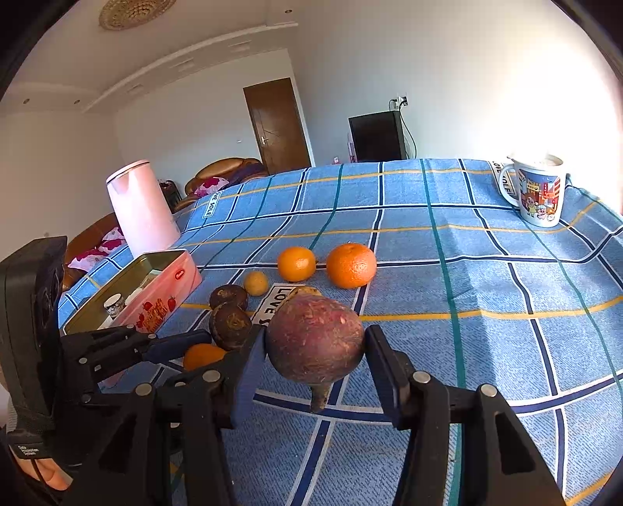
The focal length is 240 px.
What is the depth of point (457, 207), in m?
0.32
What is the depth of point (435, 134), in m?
1.20
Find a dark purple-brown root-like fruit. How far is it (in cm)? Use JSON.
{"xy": [314, 336], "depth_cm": 9.9}
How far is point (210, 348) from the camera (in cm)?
15.4
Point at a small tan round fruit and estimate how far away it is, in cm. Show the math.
Pixel: (256, 281)
Endpoints: (243, 283), (268, 283)
Size in pixels = 268 − 243 = 25 px
Actual size ≈ 2.6 cm
Depth = focal length × actual size ÷ size in pixels = 240 × 2.6 ÷ 25 = 25.0 cm
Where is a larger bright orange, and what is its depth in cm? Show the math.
Pixel: (351, 264)
Endpoints: (326, 265), (376, 265)
Size in pixels = 376 − 326 = 50 px
Actual size ≈ 4.6 cm
Depth = focal length × actual size ÷ size in pixels = 240 × 4.6 ÷ 50 = 22.1 cm
